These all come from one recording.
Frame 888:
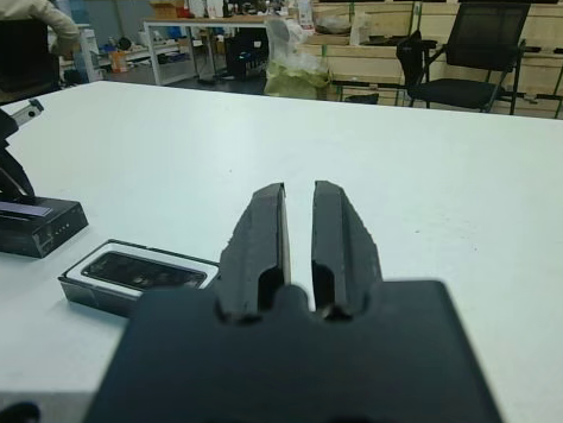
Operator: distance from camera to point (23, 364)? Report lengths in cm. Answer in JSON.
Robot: {"value_cm": 21.3}
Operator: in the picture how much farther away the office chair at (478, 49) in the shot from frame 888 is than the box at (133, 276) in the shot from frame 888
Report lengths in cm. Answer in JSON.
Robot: {"value_cm": 177.4}
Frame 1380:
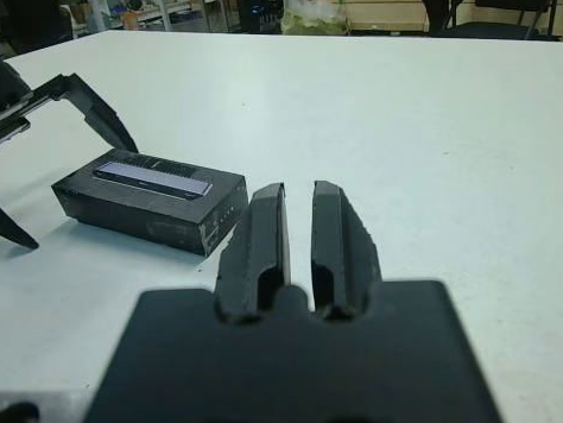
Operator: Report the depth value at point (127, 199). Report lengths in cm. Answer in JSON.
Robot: {"value_cm": 21.9}
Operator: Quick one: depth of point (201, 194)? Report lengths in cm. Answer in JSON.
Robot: {"value_cm": 22.0}
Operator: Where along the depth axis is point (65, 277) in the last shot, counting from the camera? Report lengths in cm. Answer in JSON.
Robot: {"value_cm": 20.6}
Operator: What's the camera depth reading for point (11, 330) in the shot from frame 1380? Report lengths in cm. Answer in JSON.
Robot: {"value_cm": 18.0}
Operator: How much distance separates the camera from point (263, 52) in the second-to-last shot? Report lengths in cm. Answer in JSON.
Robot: {"value_cm": 396.3}
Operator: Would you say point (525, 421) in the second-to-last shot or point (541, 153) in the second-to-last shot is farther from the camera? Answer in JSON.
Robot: {"value": "point (541, 153) in the second-to-last shot"}
